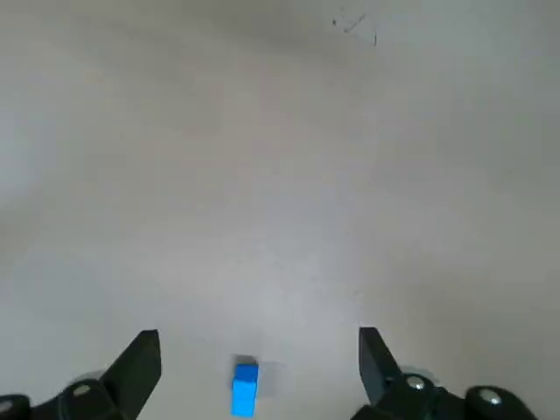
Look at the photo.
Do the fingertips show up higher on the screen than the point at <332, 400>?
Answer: yes
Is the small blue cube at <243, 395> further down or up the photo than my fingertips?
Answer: down
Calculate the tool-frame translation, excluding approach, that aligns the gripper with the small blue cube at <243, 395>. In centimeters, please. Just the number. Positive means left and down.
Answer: (+2.4, +11.8)
